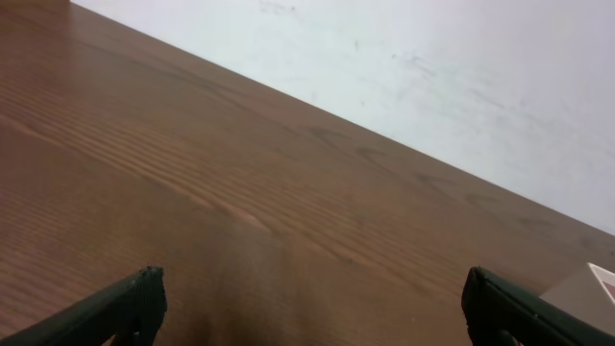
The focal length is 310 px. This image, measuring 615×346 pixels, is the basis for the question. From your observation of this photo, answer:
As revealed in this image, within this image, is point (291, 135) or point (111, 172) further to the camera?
point (291, 135)

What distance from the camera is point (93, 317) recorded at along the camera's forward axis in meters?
0.066

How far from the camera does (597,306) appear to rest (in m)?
0.262

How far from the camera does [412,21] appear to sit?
49.8 cm

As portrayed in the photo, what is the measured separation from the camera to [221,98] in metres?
0.497

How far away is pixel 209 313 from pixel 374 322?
0.464 feet

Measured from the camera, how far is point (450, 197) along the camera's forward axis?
0.513 m

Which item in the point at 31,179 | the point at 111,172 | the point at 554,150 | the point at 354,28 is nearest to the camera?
the point at 31,179

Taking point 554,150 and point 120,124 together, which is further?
point 554,150

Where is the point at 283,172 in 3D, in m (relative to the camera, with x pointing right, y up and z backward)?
(-0.033, 0.001, -0.402)

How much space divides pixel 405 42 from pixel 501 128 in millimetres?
235

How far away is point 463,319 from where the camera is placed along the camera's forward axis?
31.5 centimetres

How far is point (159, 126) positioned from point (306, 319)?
0.939 feet

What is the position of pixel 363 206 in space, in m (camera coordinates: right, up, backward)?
(0.070, -0.042, -0.407)

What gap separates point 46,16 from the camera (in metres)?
0.503

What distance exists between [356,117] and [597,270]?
0.412 m

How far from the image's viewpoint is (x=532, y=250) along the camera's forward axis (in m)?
0.477
